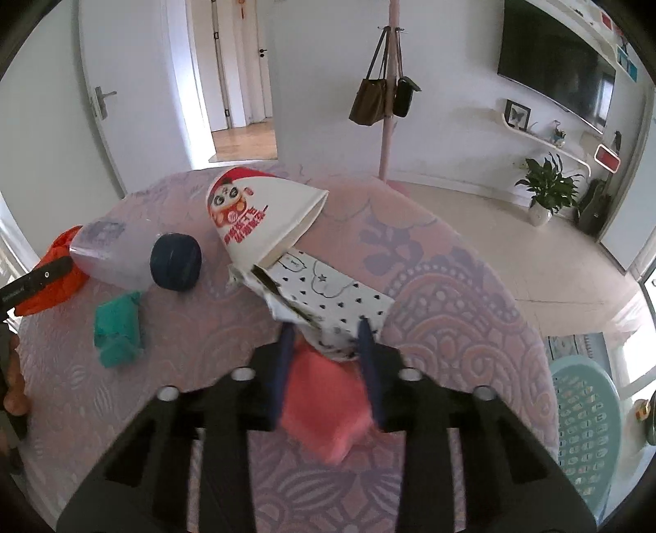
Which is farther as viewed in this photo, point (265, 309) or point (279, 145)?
point (279, 145)

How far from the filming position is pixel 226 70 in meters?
2.053

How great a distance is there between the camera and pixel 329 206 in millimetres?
210

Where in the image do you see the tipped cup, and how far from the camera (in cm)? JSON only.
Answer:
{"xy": [259, 213], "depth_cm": 16.2}

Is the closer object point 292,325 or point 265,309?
point 292,325

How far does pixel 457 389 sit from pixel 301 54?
1586mm

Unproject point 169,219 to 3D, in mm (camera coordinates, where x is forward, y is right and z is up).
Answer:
(212, -157, 47)

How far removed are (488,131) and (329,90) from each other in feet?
3.330

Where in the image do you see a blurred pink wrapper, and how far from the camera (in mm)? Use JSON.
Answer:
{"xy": [324, 406], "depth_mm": 96}

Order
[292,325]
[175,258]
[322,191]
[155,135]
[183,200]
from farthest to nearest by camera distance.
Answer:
1. [155,135]
2. [183,200]
3. [322,191]
4. [175,258]
5. [292,325]

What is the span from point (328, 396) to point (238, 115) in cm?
327.3

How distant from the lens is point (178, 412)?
0.056m

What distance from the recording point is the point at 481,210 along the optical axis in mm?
1414

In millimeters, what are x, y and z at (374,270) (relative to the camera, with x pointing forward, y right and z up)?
(165, 31, -3)

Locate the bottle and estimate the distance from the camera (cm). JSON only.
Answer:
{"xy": [114, 253], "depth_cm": 13.9}

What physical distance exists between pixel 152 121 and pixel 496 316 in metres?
1.828

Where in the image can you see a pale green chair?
[582,415]

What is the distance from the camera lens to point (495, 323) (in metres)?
0.134

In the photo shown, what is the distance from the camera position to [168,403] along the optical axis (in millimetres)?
57

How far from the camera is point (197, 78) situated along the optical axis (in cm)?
146.3

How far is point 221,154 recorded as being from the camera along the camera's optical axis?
2098 mm

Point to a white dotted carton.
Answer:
[331,292]
